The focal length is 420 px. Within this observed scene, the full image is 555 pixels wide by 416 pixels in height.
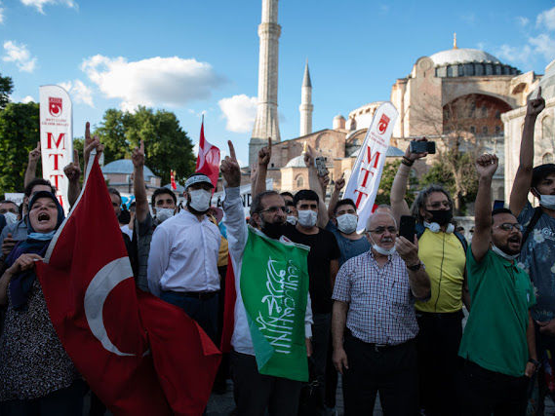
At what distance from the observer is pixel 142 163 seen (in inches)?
164

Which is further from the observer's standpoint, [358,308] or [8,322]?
[358,308]

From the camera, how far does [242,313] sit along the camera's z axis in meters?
3.05

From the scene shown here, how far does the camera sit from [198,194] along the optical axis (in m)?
3.95

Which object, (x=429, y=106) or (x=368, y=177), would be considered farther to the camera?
(x=429, y=106)

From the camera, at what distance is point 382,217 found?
10.3 feet

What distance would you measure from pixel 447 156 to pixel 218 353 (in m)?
35.6

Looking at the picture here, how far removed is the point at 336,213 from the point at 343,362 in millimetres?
2041

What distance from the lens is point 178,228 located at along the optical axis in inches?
154

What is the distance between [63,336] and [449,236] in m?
3.07

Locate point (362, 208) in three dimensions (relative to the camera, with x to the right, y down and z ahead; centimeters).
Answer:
(126, 0, 625)

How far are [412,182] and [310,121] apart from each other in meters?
45.4

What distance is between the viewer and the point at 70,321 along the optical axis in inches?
105

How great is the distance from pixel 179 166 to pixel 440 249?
147 ft

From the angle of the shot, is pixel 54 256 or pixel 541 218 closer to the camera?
pixel 54 256

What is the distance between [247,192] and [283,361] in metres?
7.75

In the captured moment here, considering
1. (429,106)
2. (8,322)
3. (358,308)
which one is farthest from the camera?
(429,106)

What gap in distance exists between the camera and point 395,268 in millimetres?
3163

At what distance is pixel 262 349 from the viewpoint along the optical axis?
285 centimetres

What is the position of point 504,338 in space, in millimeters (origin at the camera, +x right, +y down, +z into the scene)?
(1546, 889, 2873)

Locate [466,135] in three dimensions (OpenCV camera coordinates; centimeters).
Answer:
(2092, -798, 4668)

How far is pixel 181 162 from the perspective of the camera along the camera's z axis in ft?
153

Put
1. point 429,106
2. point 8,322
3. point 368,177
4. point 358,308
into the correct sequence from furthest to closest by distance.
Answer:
point 429,106 > point 368,177 > point 358,308 > point 8,322
